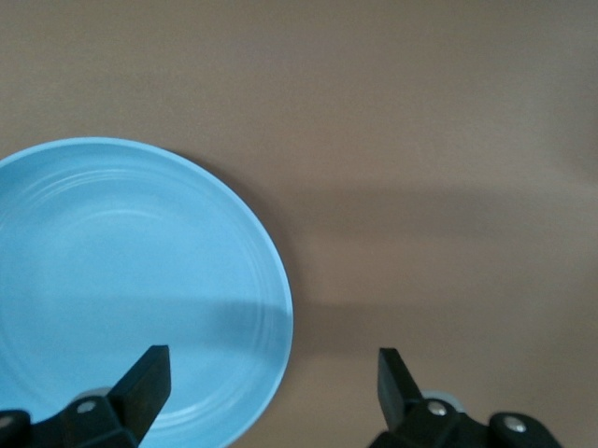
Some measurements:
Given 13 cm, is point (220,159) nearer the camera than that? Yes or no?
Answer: No.
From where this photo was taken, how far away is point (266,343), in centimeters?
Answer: 21.5 cm.
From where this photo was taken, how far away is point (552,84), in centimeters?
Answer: 20.7 cm.
